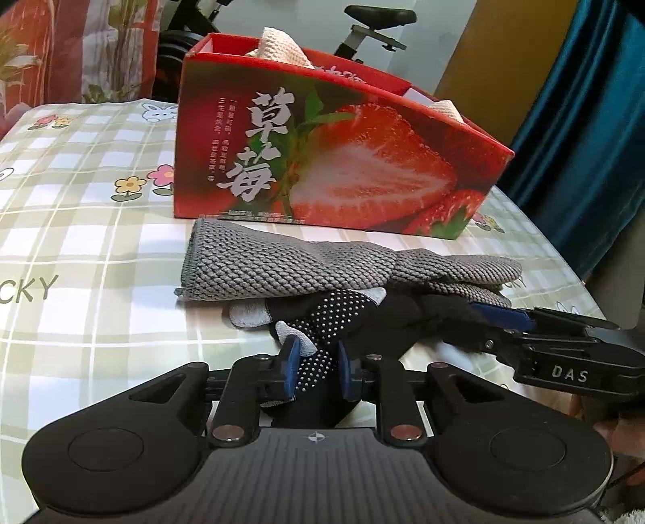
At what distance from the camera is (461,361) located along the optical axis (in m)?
0.20

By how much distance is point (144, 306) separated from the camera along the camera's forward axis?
0.16 meters

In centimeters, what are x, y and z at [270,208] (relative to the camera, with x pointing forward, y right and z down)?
(23.4, -3.7, -5.1)

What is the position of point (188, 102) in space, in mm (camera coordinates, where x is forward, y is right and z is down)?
(153, -80, -105)

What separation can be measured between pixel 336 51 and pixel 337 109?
0.91m

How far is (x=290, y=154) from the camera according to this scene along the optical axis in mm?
202

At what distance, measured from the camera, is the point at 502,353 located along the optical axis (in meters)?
0.16

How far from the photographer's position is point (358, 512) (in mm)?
38

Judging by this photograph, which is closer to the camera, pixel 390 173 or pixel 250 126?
pixel 250 126

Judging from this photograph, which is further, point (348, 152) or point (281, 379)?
point (348, 152)

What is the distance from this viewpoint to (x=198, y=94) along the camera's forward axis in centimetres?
15.2

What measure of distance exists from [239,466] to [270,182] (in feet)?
0.65

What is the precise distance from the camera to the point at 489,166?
25.1 centimetres

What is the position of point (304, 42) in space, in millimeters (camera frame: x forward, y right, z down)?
(998, -55, -971)

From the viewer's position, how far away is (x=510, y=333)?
0.16 m

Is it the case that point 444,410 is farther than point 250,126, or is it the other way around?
point 250,126

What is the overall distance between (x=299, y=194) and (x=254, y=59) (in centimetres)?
11.1

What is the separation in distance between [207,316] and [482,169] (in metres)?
0.27

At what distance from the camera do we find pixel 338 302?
170 mm

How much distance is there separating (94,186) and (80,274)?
10.9 cm

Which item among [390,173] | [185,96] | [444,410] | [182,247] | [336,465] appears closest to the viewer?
[336,465]

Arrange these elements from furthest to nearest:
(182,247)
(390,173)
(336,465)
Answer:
(390,173) > (182,247) > (336,465)

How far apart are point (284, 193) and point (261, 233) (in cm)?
6.4
